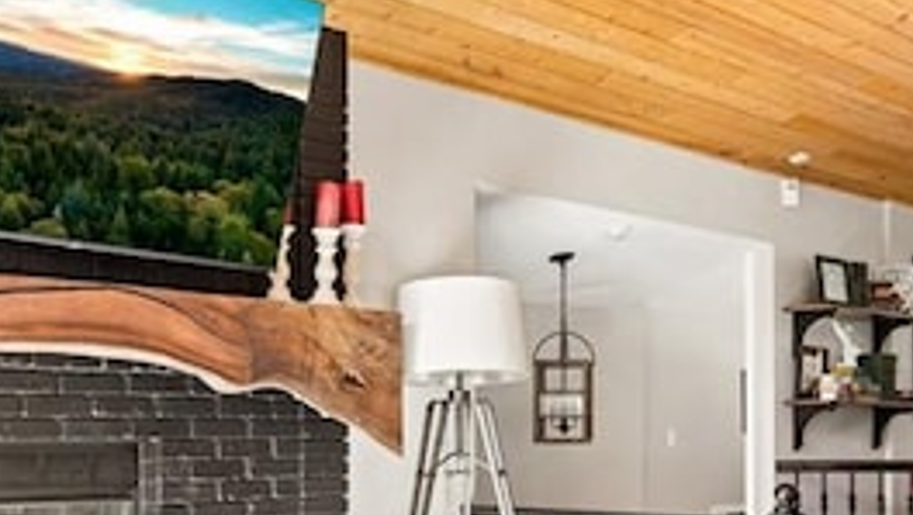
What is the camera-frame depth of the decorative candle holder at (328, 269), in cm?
378.7
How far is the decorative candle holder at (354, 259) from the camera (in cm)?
384.4
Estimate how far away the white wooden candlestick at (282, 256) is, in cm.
381.8
